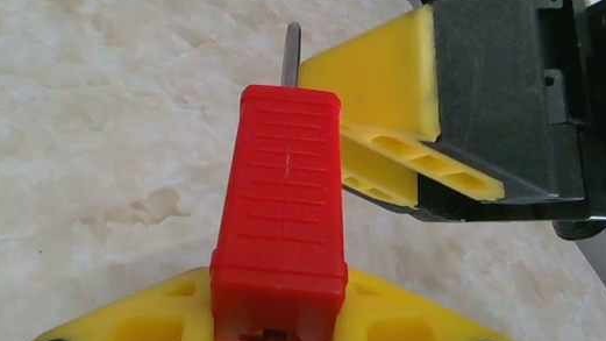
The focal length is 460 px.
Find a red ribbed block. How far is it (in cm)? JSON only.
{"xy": [278, 268], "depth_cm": 7.1}
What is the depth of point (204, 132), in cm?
40.6
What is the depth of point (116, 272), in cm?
29.9
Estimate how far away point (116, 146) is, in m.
0.353
